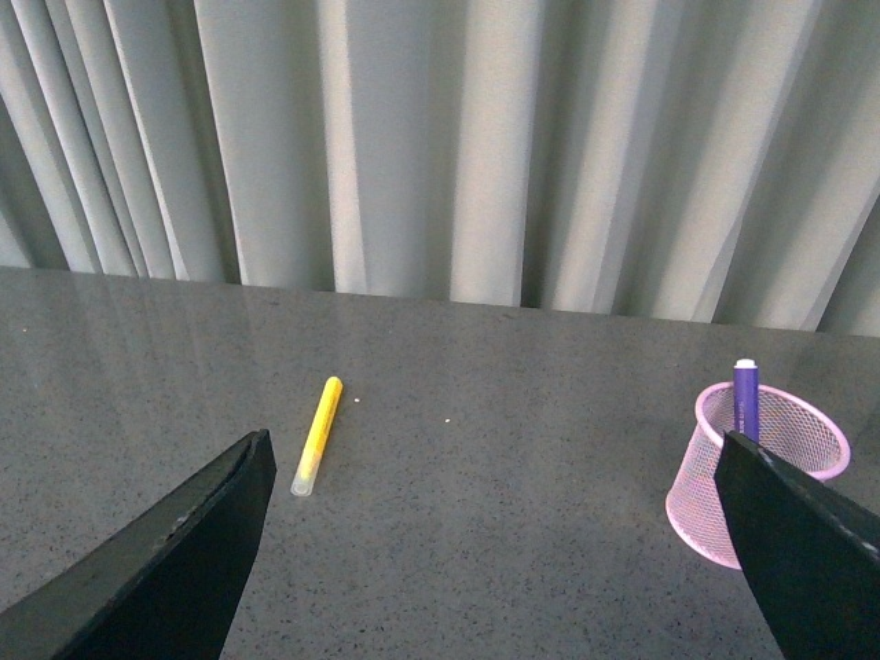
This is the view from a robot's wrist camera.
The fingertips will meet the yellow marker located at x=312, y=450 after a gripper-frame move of 0.108 m left, 0.223 m down and 0.253 m forward.
